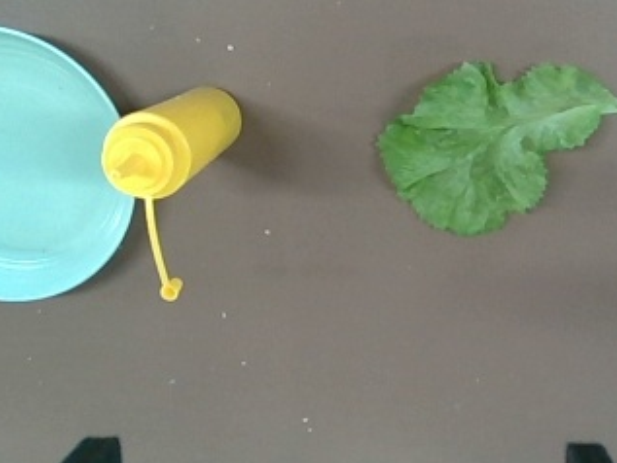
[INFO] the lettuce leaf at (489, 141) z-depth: 20.3 inches.
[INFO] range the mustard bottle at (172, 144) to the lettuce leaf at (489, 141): 8.9 inches.
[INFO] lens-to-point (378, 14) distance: 20.0 inches.
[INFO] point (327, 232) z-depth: 22.1 inches.
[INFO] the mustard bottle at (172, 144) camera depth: 15.9 inches.
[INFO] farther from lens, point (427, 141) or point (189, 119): Point (427, 141).
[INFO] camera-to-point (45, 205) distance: 22.6 inches.
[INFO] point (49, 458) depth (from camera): 25.7 inches.
